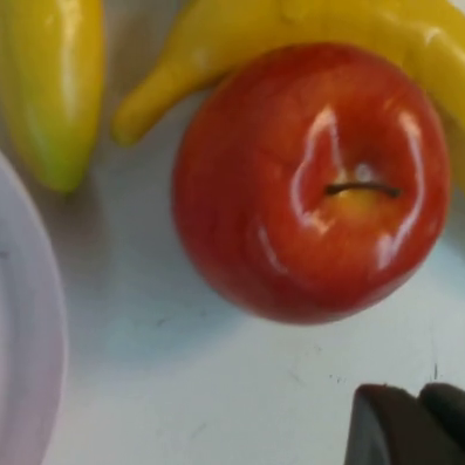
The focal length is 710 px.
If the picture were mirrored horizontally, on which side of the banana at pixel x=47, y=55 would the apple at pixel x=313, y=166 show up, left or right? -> left
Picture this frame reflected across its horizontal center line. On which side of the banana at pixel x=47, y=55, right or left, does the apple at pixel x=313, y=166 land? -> right
